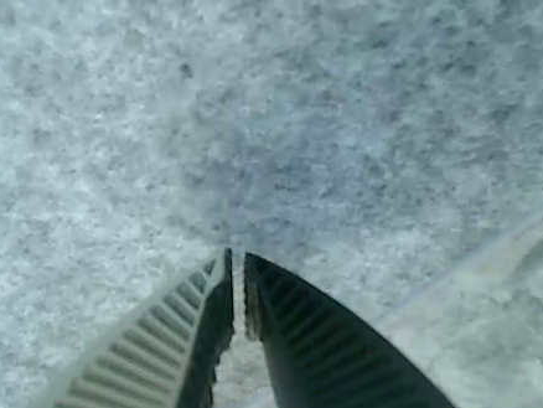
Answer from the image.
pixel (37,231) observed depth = 11.6 centimeters.
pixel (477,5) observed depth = 9.3 centimeters.
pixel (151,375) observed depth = 8.7 centimeters.
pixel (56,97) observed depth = 9.8 centimeters.
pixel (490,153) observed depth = 11.3 centimeters.
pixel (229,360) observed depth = 14.9 centimeters.
